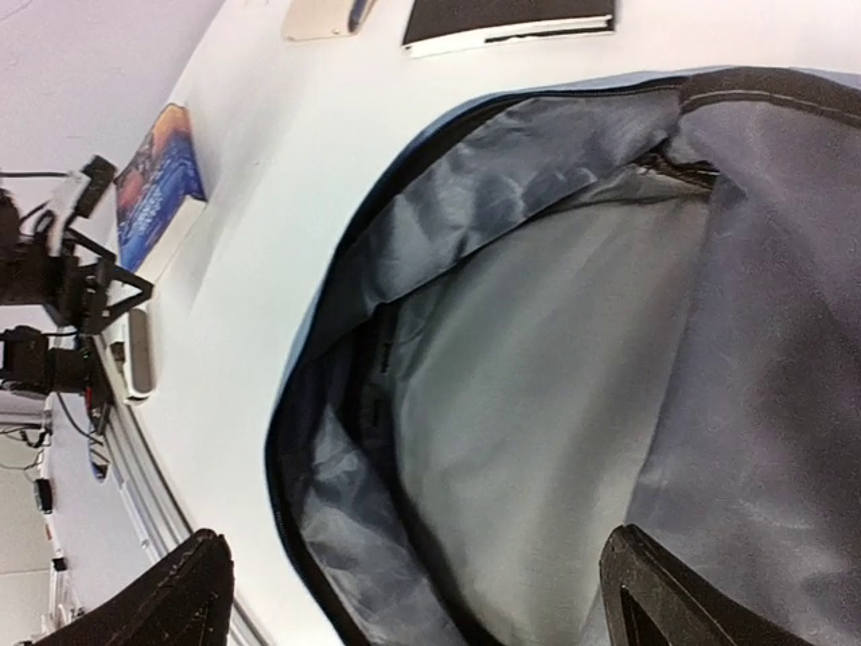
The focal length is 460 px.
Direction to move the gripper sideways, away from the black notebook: left.
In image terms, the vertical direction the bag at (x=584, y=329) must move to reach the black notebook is up.
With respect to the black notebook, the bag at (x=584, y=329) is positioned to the right in the frame.
